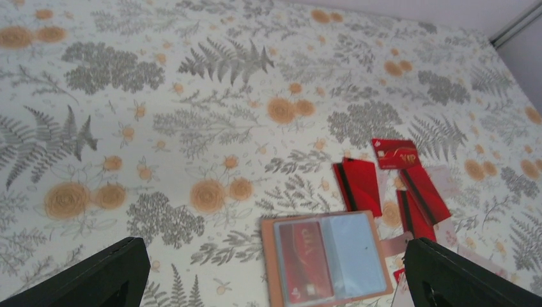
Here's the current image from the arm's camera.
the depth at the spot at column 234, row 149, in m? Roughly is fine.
0.37 m, roughly.
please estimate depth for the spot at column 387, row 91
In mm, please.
That's 513 mm.
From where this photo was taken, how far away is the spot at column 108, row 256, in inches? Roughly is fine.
Maybe 3 in.
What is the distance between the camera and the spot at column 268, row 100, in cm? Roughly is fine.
42 cm, roughly.
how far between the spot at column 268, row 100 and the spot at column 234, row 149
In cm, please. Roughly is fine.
Estimated: 10 cm.
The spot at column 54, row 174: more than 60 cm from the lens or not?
Nope
